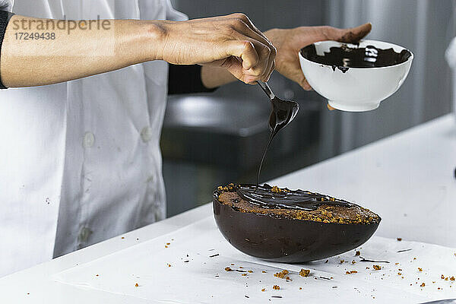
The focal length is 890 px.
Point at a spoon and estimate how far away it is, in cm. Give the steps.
Location: (279, 110)
Opposite edges: (266, 82), (286, 125)
Span in pixels = √((286 − 266)² + (125 − 82)²) = 47 px
Physical span ≈ 6.2 cm
Depth = focal length × physical span ÷ span in pixels = 890 × 6.2 ÷ 47 = 117.4 cm
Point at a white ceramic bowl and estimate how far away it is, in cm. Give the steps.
Location: (355, 78)
Opposite edges: (306, 78), (403, 80)
Span in pixels = √((403 − 306)² + (80 − 78)²) = 97 px
Physical span ≈ 13.2 cm
Depth = focal length × physical span ÷ span in pixels = 890 × 13.2 ÷ 97 = 121.1 cm
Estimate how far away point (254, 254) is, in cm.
108.2
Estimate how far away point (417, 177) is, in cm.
150.1
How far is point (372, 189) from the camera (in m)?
1.43
